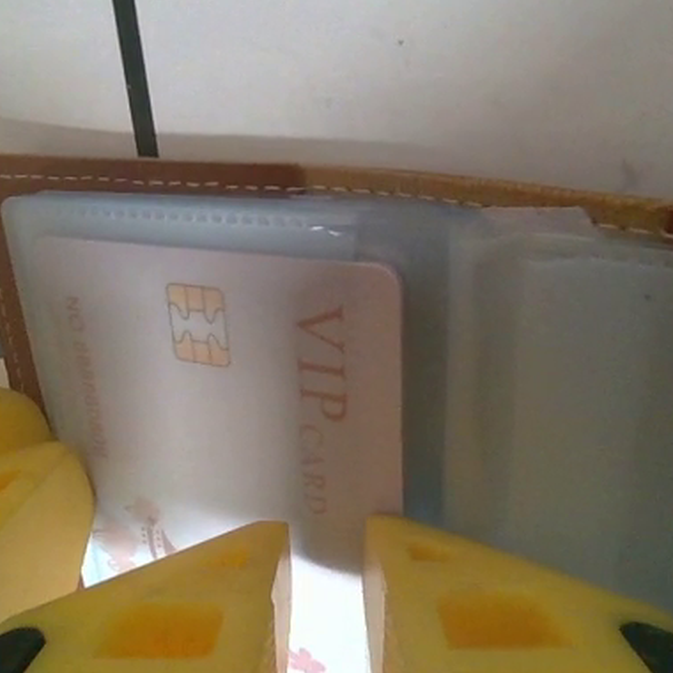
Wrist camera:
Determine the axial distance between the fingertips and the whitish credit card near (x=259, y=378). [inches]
0.3
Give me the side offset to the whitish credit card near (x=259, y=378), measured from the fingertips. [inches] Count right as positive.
-0.4
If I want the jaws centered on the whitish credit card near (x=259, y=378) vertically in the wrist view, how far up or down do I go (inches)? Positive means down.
-0.9
